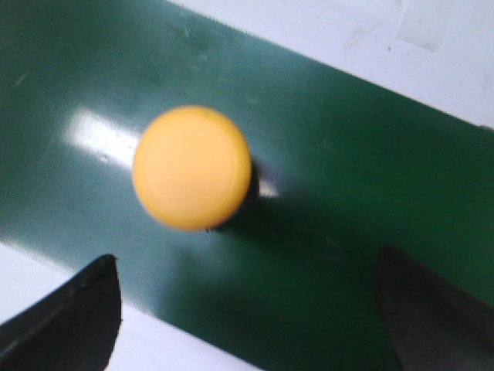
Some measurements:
Query: Grasp planning: width of the yellow button? A rough figure will do. Write numbers in words.
Result: Four centimetres.
Query: If I'm looking through this camera, how far away is the yellow button? A rough figure will do. Write numbers in words.
Result: Eleven centimetres.
